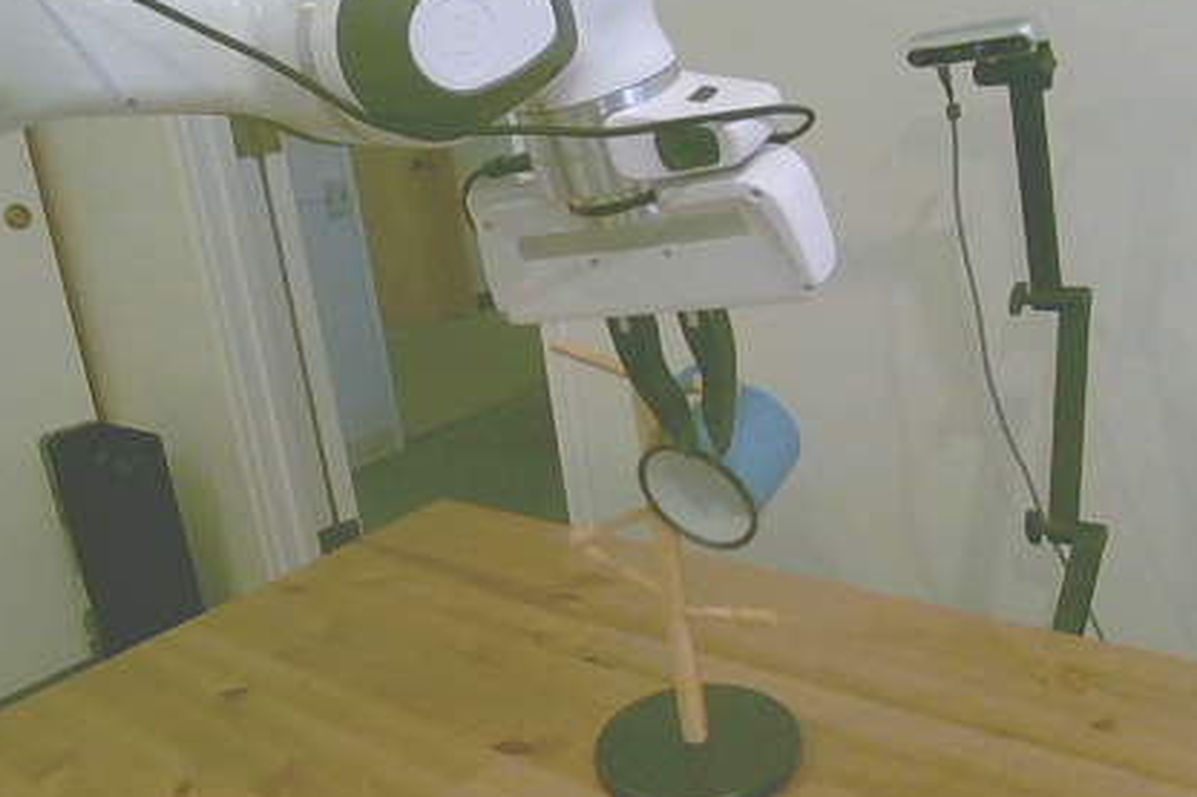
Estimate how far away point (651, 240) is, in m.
0.591
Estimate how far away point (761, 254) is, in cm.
56.7
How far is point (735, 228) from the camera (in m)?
0.566
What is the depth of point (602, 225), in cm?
60.3
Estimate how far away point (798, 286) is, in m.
0.567
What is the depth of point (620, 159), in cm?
54.8
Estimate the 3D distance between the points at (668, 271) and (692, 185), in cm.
5.9
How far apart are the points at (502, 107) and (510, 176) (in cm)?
12.6
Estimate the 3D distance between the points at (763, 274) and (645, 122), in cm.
9.8
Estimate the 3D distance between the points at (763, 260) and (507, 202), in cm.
14.8
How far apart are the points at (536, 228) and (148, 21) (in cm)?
21.6
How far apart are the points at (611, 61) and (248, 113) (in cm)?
18.6
